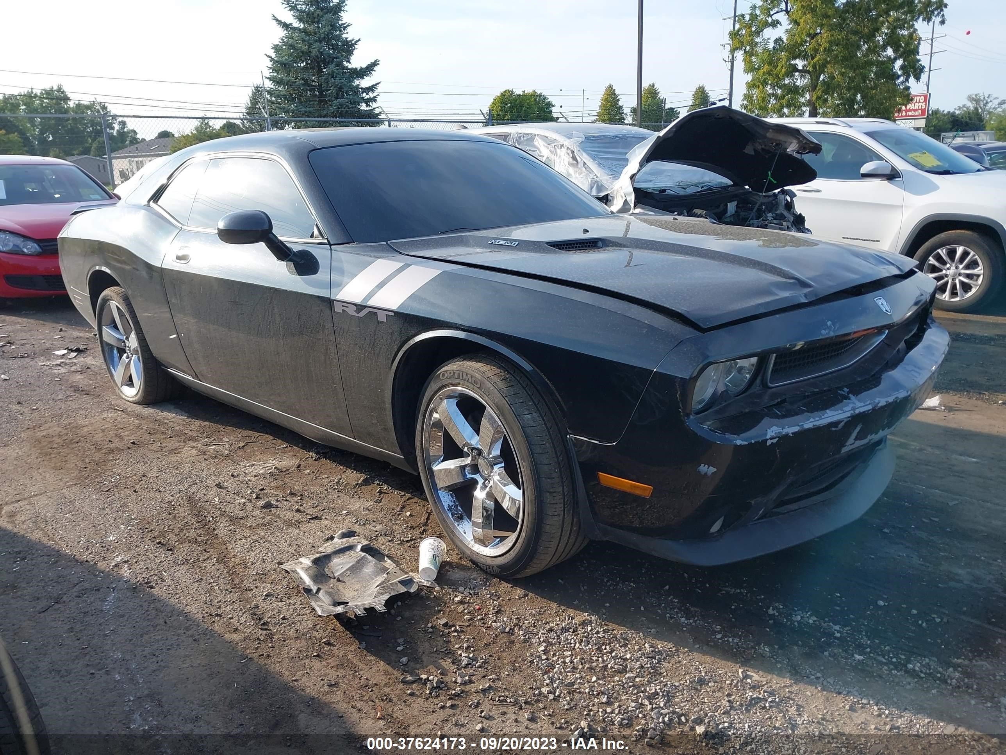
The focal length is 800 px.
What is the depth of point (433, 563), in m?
2.88
